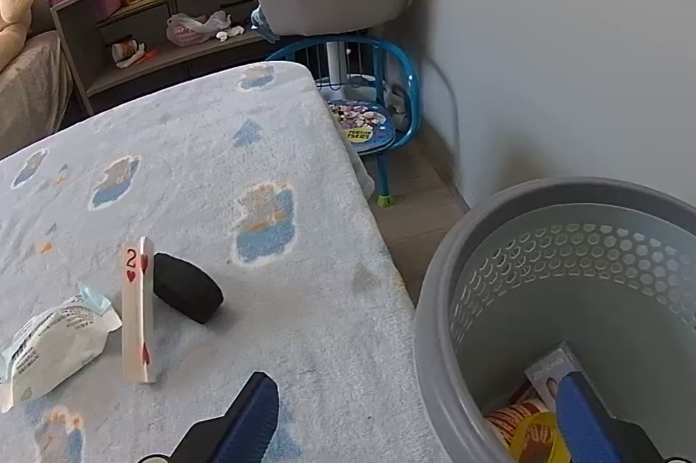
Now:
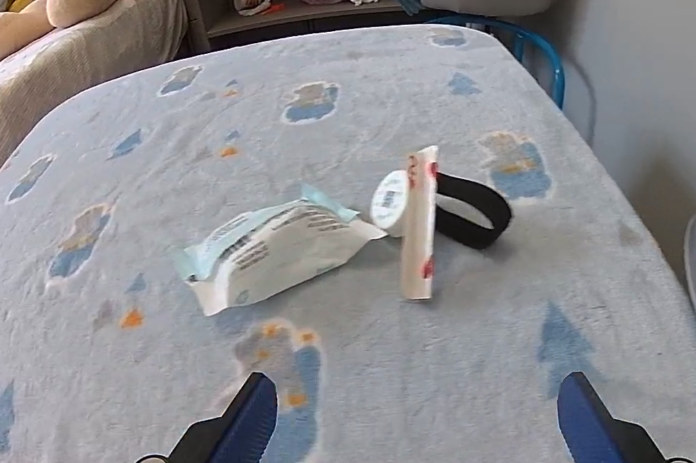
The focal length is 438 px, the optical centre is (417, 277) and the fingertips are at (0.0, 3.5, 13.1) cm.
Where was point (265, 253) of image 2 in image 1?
[35, 356]
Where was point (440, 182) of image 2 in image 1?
[159, 266]
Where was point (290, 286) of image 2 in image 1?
[66, 378]
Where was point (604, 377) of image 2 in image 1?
[299, 449]
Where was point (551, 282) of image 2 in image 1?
[263, 349]
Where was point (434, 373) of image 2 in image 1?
[153, 449]
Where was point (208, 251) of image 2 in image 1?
[8, 356]
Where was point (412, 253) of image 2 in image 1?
[134, 342]
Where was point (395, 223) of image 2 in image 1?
[129, 312]
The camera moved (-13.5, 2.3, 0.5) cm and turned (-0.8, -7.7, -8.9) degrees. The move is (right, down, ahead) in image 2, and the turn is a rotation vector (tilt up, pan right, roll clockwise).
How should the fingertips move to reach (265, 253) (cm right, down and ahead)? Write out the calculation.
Match in image 1: (35, 356)
Lens distortion: too large to triangulate
Estimated depth ≈ 21.5 cm
Right of the camera ≈ -7.8 cm
Down from the camera ≈ -1.2 cm
From the fingertips = (right, down, depth) - fingertips = (-7.8, -1.2, 21.5) - (0.0, 3.5, 13.1) = (-7.8, -4.7, 8.4) cm
Between the fingers? no
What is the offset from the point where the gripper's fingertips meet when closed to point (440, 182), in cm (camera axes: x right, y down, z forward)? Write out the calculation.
Match in image 1: (159, 266)
Lens distortion: too large to triangulate
Estimated depth ≈ 24.9 cm
Right of the camera = (x - centre x) * depth / focal length = (440 - 417) * 24.9 / 438 = 1.3 cm
Down from the camera = (y - centre y) * depth / focal length = (182 - 277) * 24.9 / 438 = -5.4 cm
From the fingertips = (right, down, depth) - fingertips = (1.3, -5.4, 24.9) - (0.0, 3.5, 13.1) = (1.3, -8.9, 11.8) cm
Between the fingers? no
